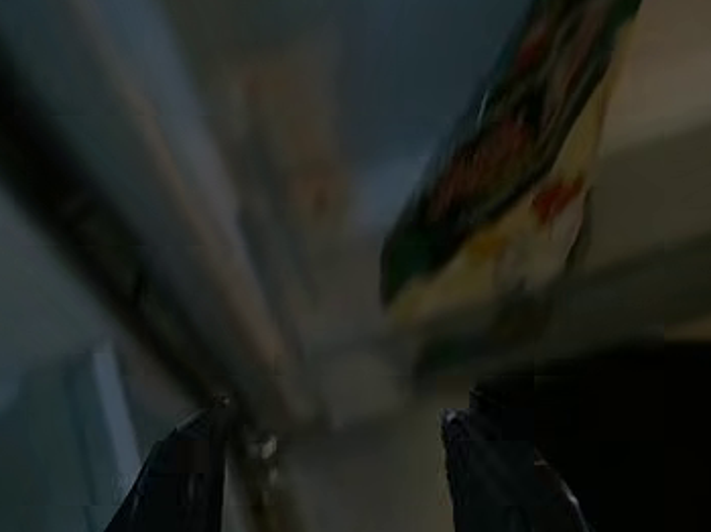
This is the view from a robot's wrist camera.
Looking through the camera, pixel column 68, row 55 is about 23.5 centimeters away.
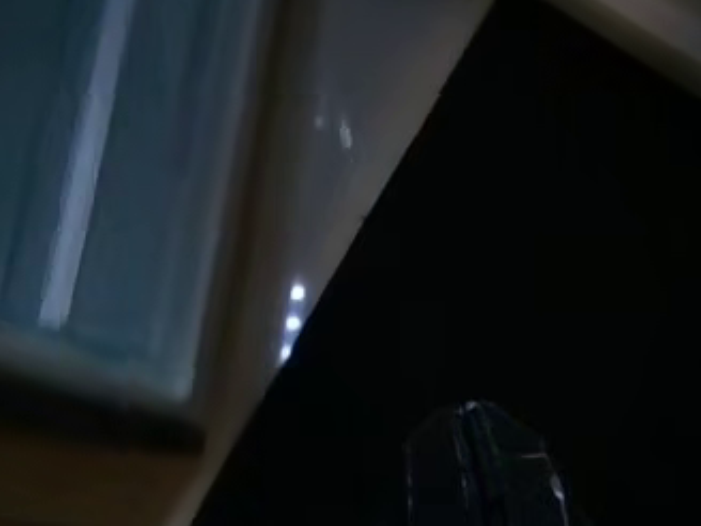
Looking through the camera, pixel column 505, row 422 is about 9.5 centimeters away.
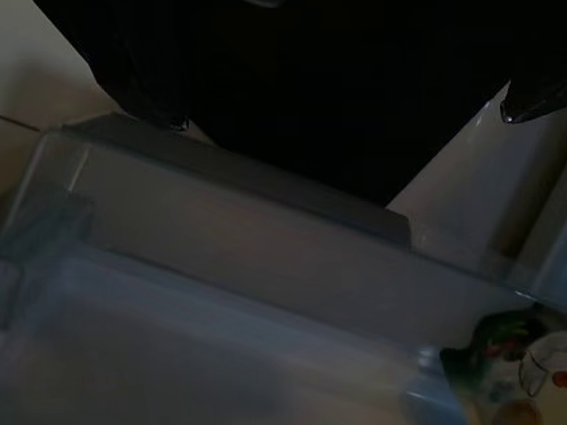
Looking through the camera, pixel column 308, row 384 is about 34.5 centimeters away.
